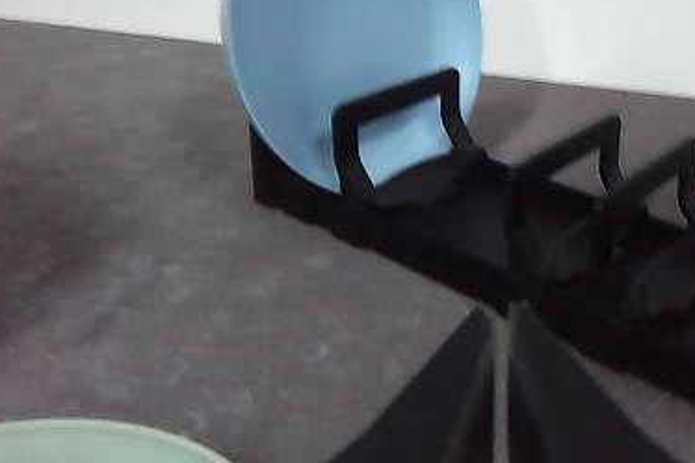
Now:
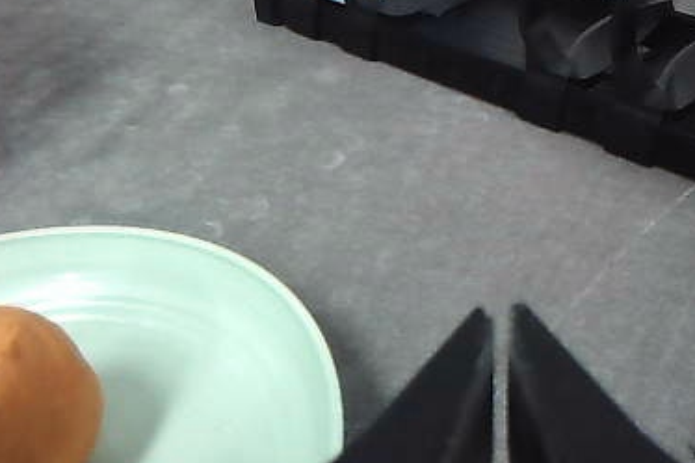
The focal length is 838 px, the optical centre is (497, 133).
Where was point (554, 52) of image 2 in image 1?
[536, 255]
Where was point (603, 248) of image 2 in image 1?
hidden
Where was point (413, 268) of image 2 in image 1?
out of view
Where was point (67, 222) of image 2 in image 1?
[54, 407]
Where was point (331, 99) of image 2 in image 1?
[320, 287]
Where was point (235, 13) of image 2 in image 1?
[234, 194]
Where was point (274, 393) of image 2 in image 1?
out of view
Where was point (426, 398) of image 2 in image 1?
on the gripper
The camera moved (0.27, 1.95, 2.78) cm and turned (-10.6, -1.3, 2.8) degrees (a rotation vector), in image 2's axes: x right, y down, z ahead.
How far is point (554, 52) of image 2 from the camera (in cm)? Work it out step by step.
Same point in image 1: (536, 255)
Lens distortion: small
Corrected for the turn = (536, 255) rotated by (10.6, 1.3, -2.8) degrees = (557, 97)
Shift in y = 97 − 52 = 45 px
Pixels from centre = 97 − 133 = -36 px
Depth = (focal length × move down − pixels from centre × move ahead) / shift = (838 × 1.95 − (-36) × 2.78) / 45 = (1634.1 − (-100.08)) / 45 = 1734.18 / 45 = 38.5 cm
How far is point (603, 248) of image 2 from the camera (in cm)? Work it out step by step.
Same point in image 1: hidden, so can't triangulate
Estimated depth ≈ 32.2 cm
